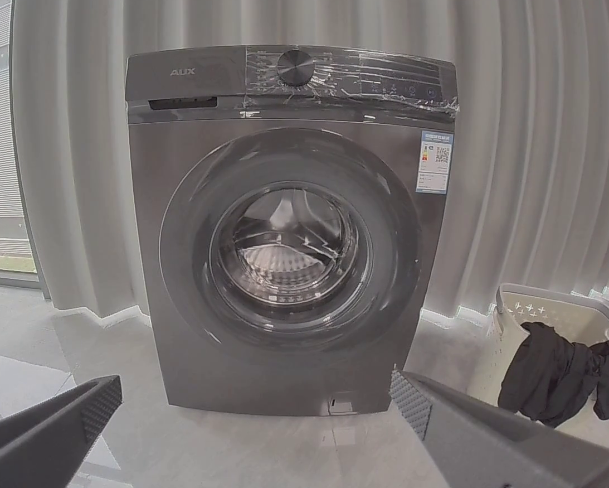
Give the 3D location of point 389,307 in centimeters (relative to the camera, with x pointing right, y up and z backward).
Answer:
(16.6, -12.2, -55.8)

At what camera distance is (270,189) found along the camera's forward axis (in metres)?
0.488

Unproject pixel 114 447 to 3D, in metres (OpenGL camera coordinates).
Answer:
(-0.441, -0.513, -0.528)

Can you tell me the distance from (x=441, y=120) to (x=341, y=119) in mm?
187

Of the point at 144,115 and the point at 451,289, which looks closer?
the point at 144,115

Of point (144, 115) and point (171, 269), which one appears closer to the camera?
point (144, 115)

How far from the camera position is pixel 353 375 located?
0.665 meters

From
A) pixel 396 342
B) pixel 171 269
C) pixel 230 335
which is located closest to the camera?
pixel 171 269

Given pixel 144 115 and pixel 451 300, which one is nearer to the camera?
pixel 144 115

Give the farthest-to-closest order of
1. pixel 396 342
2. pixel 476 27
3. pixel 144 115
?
pixel 476 27 > pixel 396 342 > pixel 144 115

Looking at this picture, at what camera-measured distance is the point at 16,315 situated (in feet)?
2.863

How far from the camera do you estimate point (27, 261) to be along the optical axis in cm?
111.6

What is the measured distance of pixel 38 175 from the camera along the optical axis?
759 mm

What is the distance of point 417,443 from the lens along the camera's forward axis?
66.2cm

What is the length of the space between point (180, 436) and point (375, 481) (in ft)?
1.579

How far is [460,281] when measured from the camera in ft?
3.724

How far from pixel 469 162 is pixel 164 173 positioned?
3.357 ft

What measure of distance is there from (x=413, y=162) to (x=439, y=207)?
10.6 cm

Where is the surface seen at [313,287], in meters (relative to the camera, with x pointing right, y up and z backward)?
(0.021, -0.097, -0.650)

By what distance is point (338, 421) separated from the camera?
0.721 m

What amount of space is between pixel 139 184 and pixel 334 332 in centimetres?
47.4

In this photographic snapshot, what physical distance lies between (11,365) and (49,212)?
1.926 feet

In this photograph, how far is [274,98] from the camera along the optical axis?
43.4 centimetres
